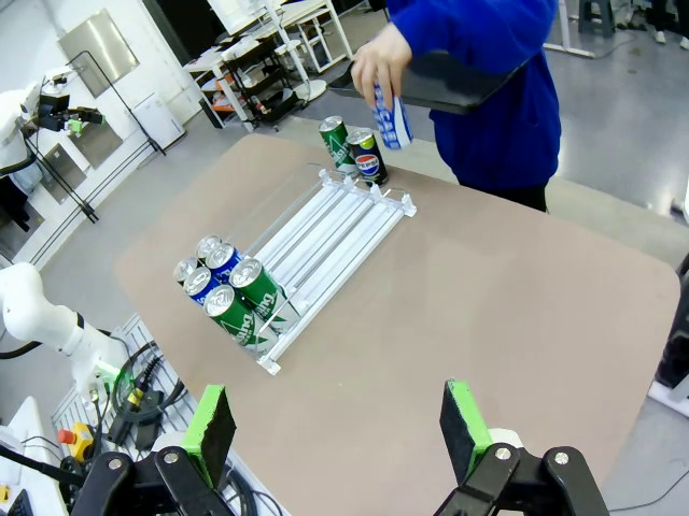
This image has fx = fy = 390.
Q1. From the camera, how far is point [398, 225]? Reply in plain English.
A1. The depth of point [398, 225] is 68.4 cm.

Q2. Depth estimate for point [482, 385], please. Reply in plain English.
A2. Relative to the camera, point [482, 385] sits at a depth of 46.4 cm.

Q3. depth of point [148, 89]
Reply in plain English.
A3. From the viewpoint of this photo, point [148, 89] is 362.6 cm away.

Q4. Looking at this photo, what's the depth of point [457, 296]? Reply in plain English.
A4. The estimated depth of point [457, 296] from the camera is 55.8 cm.

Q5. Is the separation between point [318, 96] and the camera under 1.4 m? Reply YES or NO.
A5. NO

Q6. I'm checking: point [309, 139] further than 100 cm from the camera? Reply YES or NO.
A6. YES

